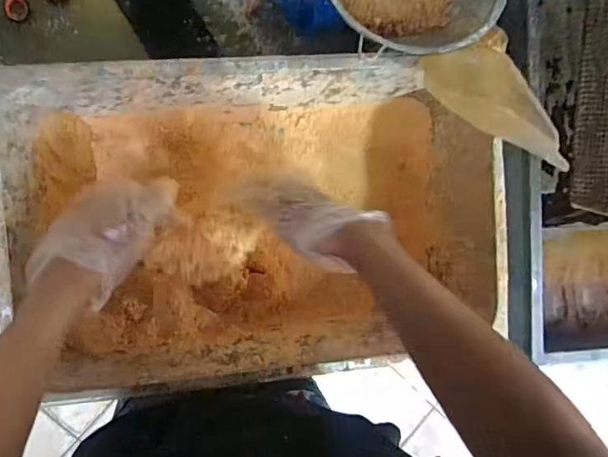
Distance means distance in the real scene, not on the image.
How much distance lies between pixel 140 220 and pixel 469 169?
1.239 feet

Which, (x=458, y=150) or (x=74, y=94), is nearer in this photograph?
(x=74, y=94)

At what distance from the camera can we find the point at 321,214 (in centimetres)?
45.3

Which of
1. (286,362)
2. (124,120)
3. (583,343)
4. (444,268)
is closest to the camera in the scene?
(286,362)

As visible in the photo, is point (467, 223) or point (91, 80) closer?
point (91, 80)

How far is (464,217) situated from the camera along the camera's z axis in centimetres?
60.1

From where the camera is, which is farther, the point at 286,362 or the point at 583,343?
the point at 583,343

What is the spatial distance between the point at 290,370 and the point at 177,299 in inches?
7.01

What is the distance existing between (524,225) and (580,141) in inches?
5.51

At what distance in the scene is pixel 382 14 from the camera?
573 mm

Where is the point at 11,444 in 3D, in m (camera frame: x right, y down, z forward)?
(-0.240, 0.177, 0.358)

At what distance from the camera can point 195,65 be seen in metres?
0.457

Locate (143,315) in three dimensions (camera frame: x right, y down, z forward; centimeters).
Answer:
(-20.0, 10.8, 56.5)

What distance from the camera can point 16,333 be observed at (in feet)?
1.220

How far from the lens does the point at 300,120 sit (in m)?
0.629

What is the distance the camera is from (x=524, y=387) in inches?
16.76

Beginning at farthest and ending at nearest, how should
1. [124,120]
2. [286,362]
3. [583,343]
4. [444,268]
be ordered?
[583,343] > [444,268] > [124,120] > [286,362]

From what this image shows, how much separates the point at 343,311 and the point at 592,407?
1618 mm

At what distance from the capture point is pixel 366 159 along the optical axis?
0.648 m

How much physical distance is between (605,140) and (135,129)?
1.958ft

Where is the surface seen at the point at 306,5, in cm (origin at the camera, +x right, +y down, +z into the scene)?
(-0.2, -28.0, 61.0)

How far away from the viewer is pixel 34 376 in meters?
0.378

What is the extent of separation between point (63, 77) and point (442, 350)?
0.436 metres
